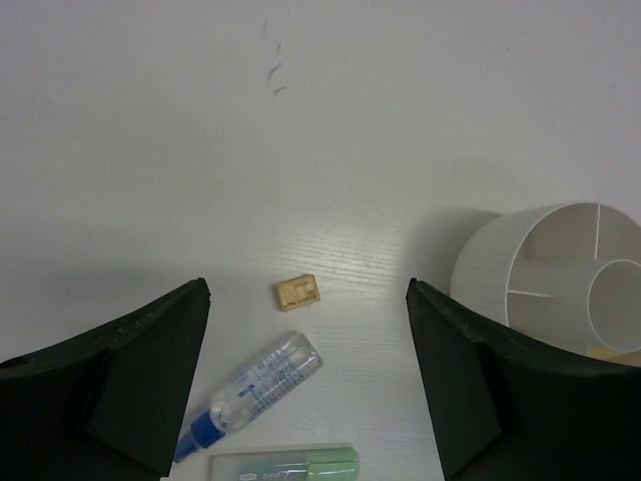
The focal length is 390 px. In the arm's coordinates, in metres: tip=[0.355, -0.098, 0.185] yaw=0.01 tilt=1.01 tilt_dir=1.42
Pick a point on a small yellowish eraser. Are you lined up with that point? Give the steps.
Small yellowish eraser: pixel (296, 293)
Spot straight below the gripper: (261, 289)
Offset right in the picture: about 0.027 m
Offset up in the picture: about -0.003 m
Picture right, in the arm's axes = (cos(yaw), sin(yaw)) = (cos(0.01), sin(0.01)) = (1.000, 0.010)
Picture up, in the arm's axes = (-sin(yaw), cos(yaw)) = (-0.010, 1.000)
Move = offset right * picture right + offset up * picture up = 0.027 * (1.000, 0.010) + (-0.003) * (-0.010, 1.000) = (0.027, -0.003) m
New position = tip + move = (0.355, -0.098) + (0.027, -0.003) = (0.382, -0.101) m
Distance to move = sqrt(0.027^2 + (-0.003)^2) = 0.027 m
Lined up (within 0.02 m)? 0.027 >= 0.02, so no
